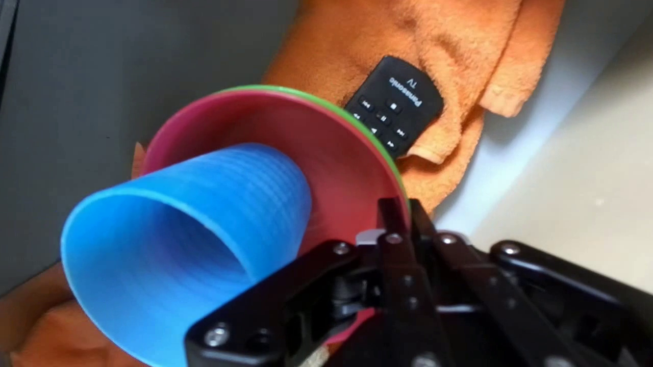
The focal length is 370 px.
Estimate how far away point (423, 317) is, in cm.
8.3
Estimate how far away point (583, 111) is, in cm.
24.2
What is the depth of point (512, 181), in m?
0.276
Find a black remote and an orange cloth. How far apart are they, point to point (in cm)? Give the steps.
Black remote: pixel (395, 102), depth ≈ 23.8 cm
Orange cloth: pixel (477, 41), depth ≈ 21.8 cm
Offset across the image ≈ 5.4 cm
Depth offset = 23.8 − 21.8 = 2.0 cm
Total distance = √(offset across the image² + depth offset²) = √(5.4² + 2.0²) = 5.8 cm
